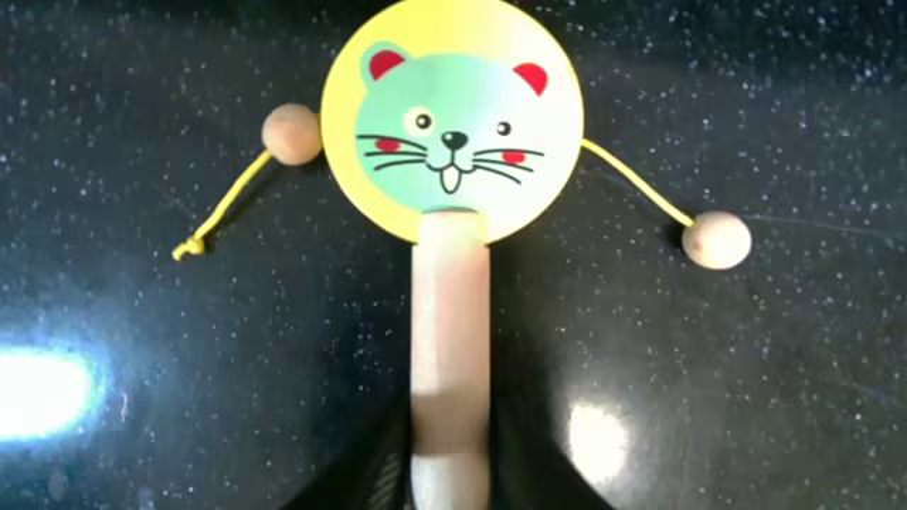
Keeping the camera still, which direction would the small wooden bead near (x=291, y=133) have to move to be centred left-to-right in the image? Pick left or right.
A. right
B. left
A
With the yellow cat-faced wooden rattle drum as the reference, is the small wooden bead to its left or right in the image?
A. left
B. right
A
